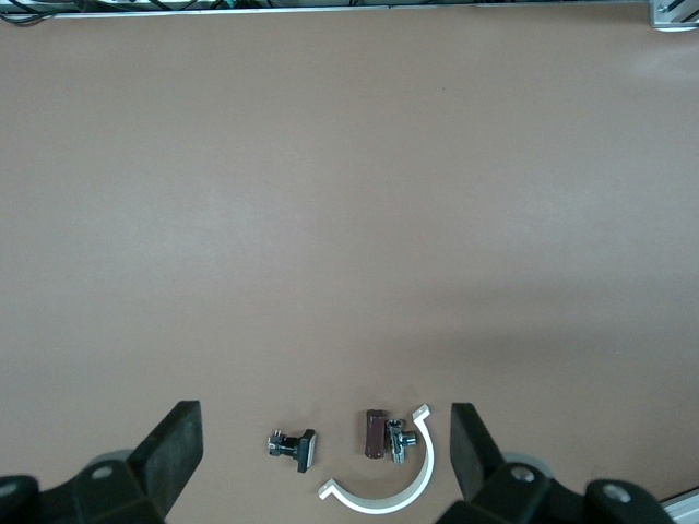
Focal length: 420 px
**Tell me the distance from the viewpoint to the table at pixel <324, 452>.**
61.6 cm

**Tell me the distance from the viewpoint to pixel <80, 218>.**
60.4 cm

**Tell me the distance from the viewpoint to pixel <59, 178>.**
60.2 cm

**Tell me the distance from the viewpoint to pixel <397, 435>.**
59.8 cm

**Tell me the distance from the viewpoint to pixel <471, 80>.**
60.8 cm

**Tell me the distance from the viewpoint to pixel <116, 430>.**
61.2 cm

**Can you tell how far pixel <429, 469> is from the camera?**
59.9 cm

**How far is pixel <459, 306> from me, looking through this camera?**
61.4 cm

